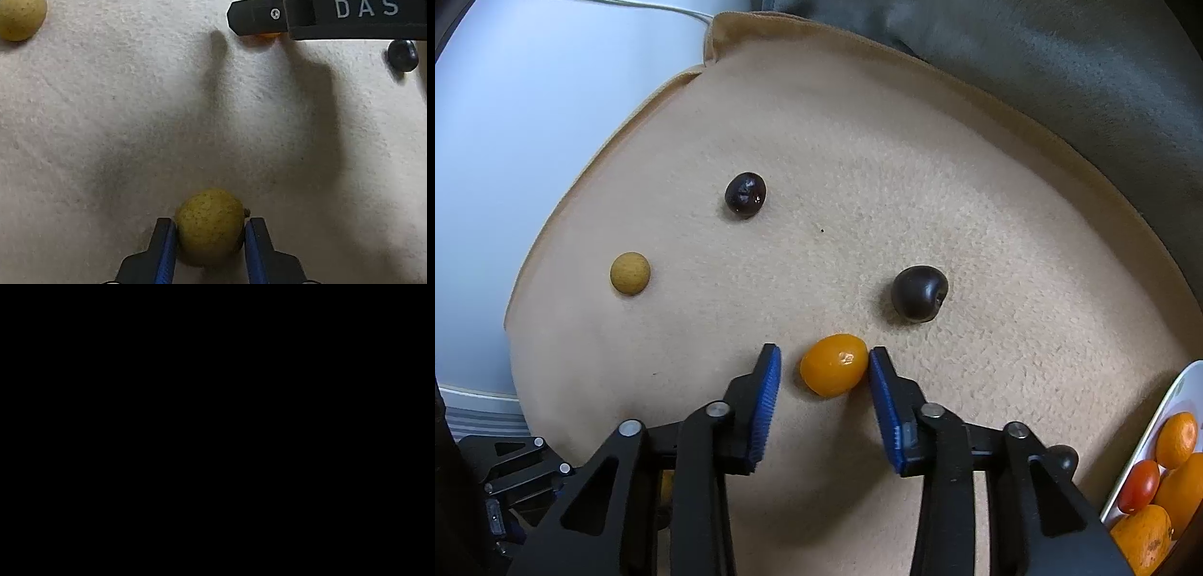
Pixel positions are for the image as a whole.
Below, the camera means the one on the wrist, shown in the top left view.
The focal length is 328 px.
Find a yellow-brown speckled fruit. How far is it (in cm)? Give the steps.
Location: (209, 226)
Opposite edges: (207, 189), (220, 264)
Size in pixels = sqrt((220 - 207)^2 + (264 - 189)^2) = 76 px
Actual size: about 2.9 cm
Distance = focal length * actual size / size in pixels = 328 * 2.9 / 76 = 12.5 cm
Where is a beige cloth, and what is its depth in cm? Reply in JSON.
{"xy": [1, 162], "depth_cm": 10.9}
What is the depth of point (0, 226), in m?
0.102
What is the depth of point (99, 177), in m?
0.122
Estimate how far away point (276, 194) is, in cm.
14.9
